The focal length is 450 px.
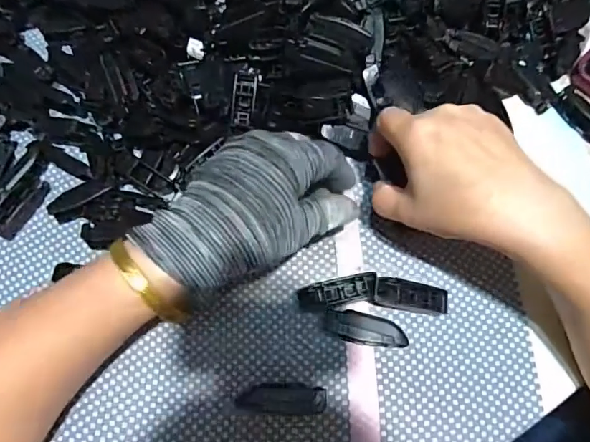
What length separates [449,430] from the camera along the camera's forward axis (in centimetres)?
27.9

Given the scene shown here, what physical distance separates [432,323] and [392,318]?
0.028 m

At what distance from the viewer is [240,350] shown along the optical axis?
302 millimetres

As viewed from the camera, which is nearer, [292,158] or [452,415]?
[292,158]

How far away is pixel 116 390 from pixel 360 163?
231 millimetres

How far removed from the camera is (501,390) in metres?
0.287

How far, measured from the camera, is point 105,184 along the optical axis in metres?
0.336

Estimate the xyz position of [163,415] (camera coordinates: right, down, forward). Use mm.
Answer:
(-83, 124, 289)

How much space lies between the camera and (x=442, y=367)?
0.965 ft

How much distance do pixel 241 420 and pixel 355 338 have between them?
0.089m

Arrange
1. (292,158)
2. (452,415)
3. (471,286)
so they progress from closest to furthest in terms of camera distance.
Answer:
(292,158), (452,415), (471,286)

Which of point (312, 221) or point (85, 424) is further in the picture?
point (85, 424)

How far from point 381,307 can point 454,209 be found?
9.9 cm

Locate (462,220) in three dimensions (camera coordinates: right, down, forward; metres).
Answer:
(0.090, 0.000, 0.237)

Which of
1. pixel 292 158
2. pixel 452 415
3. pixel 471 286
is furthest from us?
pixel 471 286

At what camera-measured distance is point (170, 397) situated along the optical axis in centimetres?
29.3

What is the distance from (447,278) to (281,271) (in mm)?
118

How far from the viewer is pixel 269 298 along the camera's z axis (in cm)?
31.3

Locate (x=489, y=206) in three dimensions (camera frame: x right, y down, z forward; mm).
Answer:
(101, -7, 228)

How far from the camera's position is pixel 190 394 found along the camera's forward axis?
29.3cm

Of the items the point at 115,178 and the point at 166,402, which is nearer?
the point at 166,402

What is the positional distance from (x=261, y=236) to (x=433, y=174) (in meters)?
0.098

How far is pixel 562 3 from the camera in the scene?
0.379m
